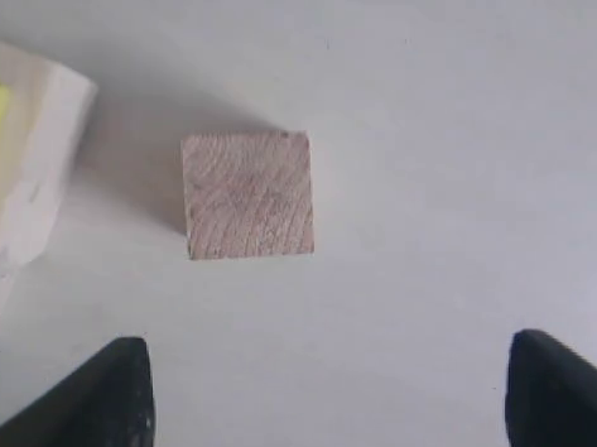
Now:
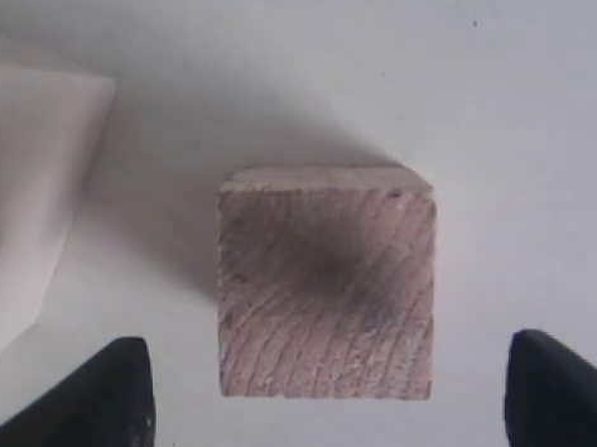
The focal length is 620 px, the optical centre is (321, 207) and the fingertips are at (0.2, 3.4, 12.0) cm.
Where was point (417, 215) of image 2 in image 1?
[298, 146]
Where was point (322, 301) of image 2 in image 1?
[247, 198]
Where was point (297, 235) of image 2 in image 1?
[230, 160]
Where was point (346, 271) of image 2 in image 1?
[260, 180]
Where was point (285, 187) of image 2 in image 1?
[221, 132]
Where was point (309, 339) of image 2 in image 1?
[241, 221]
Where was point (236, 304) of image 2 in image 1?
[196, 203]
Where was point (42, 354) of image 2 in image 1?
[48, 278]
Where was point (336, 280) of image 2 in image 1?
[254, 186]
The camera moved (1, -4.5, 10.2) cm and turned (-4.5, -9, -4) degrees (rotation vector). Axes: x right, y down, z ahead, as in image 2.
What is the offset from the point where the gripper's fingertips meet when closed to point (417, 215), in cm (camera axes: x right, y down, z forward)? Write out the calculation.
In image 1: (298, 146)
Lens distortion: small
Without the rotation = (298, 146) rotated by (4.5, 9, 4) degrees = (402, 98)
Disparity in y = 98 - 215 = -117 px
Pixels from centre = 98 - 207 = -109 px
Depth = (focal length * move down - pixels from centre * move ahead) / disparity = (620 * (-4.5) - (-109) * 10.2) / (-117) = (-2790 - (-1111.8)) / (-117) = -1678.2 / (-117) = 14.3 cm
Right of the camera = (x - centre x) * depth / focal length = (417 - 321) * 14.3 / 620 = 2.2 cm
Down from the camera = (y - centre y) * depth / focal length = (215 - 207) * 14.3 / 620 = 0.2 cm
From the fingertips = (right, down, depth) - fingertips = (2.2, 0.2, 14.3) - (0.2, 3.4, 12.0) = (2.0, -3.2, 2.3) cm
Between the fingers? no
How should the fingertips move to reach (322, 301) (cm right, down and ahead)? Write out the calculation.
In image 1: (247, 198)
Lens distortion: small
Without the rotation = (247, 198) rotated by (4.5, 9, 4) degrees = (347, 148)
Disparity in y = 148 - 301 = -153 px
Pixels from centre = 148 - 207 = -59 px
Depth = (focal length * move down - pixels from centre * move ahead) / disparity = (620 * (-4.5) - (-59) * 10.2) / (-153) = (-2790 - (-601.8)) / (-153) = -2188.2 / (-153) = 14.3 cm
Right of the camera = (x - centre x) * depth / focal length = (322 - 321) * 14.3 / 620 = 0.0 cm
Down from the camera = (y - centre y) * depth / focal length = (301 - 207) * 14.3 / 620 = 2.2 cm
From the fingertips = (right, down, depth) - fingertips = (0.0, 2.2, 14.3) - (0.2, 3.4, 12.0) = (-0.2, -1.2, 2.3) cm
Between the fingers? no
